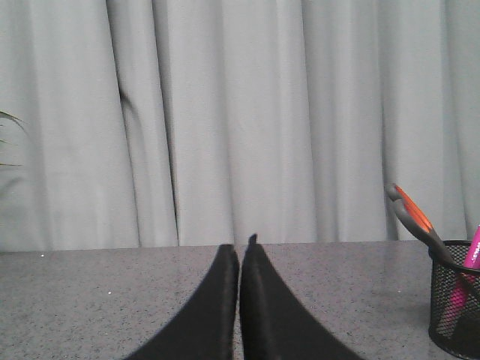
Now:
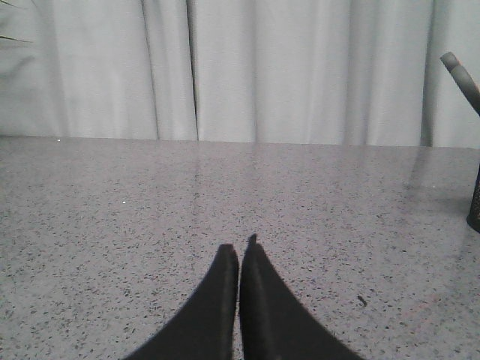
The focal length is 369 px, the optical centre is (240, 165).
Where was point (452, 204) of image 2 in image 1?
[416, 313]
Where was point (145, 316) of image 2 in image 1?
out of view
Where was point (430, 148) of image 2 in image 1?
[396, 243]
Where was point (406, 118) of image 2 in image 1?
[371, 215]
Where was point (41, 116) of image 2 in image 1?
[26, 232]
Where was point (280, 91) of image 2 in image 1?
[254, 195]
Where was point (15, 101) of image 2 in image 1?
[1, 220]
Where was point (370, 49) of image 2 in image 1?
[331, 156]
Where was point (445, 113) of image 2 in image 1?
hidden
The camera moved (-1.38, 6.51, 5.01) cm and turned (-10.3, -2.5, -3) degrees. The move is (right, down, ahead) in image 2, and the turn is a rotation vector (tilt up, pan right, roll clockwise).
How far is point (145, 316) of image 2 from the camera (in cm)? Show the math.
Match in image 1: out of view, so can't triangulate
Depth ~ 24.5 cm
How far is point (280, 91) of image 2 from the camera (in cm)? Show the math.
Match in image 1: (254, 195)
Lens distortion: small
Without the rotation = (254, 195) rotated by (10.3, 2.5, 3) degrees = (270, 130)
Shift in y = 130 - 91 = 39 px
Pixels from centre = 130 - 165 = -35 px
Depth = (focal length * move down - pixels from centre * move ahead) / shift = (369 * 6.51 - (-35) * 5.01) / 39 = (2402.19 - (-175.35)) / 39 = 2577.54 / 39 = 66.1 cm
